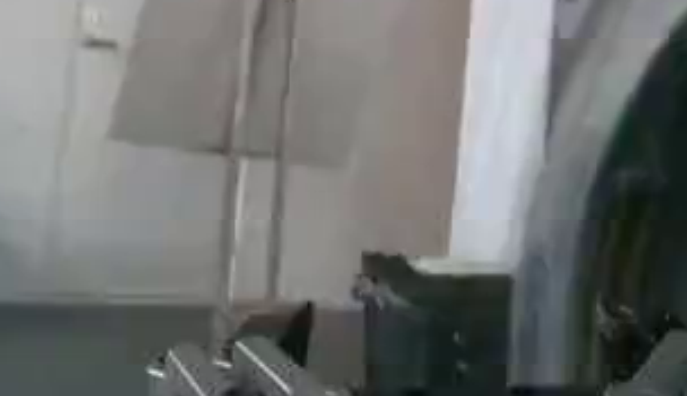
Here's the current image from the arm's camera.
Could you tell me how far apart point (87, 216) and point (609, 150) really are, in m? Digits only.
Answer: 2.726
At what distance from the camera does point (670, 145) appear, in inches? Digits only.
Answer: 13.4
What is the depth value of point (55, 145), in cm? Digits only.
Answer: 278.4
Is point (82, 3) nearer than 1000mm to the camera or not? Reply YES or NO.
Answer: NO.
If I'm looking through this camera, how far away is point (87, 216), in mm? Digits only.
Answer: 2848
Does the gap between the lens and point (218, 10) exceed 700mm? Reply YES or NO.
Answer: YES.
